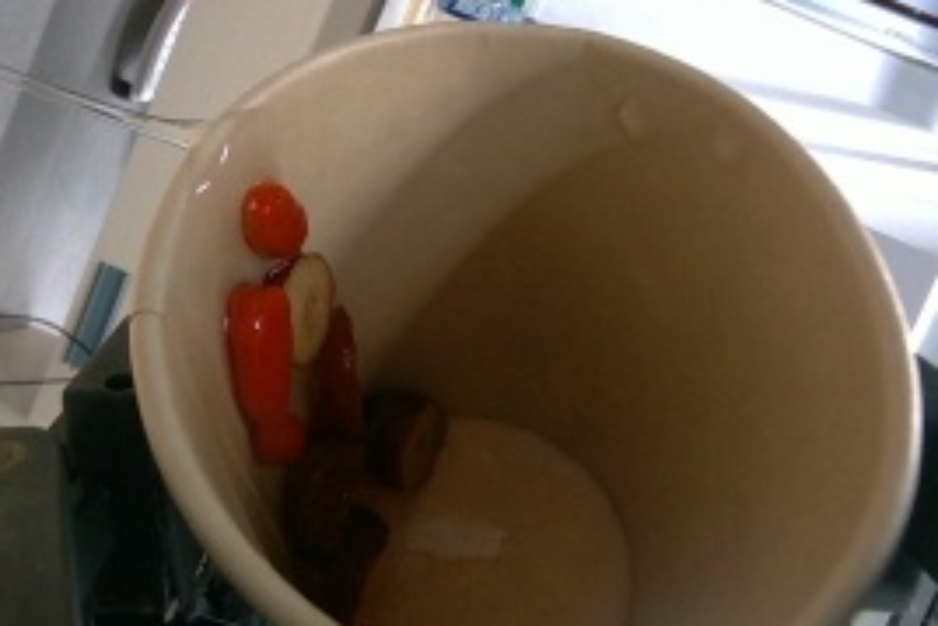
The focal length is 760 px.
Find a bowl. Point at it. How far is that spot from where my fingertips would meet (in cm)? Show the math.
Where the fingertips would meet: pixel (470, 299), depth ≈ 11.2 cm
Bowl: pixel (596, 246), depth ≈ 11.6 cm
Ahead = object depth − fingertip depth = 11.6 − 11.2 = 0.4 cm
Right of the fingertips ≈ 1.9 cm
Down from the fingertips ≈ -0.8 cm
Straight-line distance = √(ahead² + right² + down²) = √(0.4² + 1.9² + (-0.8)²) = 2.1 cm
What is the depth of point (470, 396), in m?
0.15
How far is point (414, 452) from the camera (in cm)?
13.3
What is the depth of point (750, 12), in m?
1.39
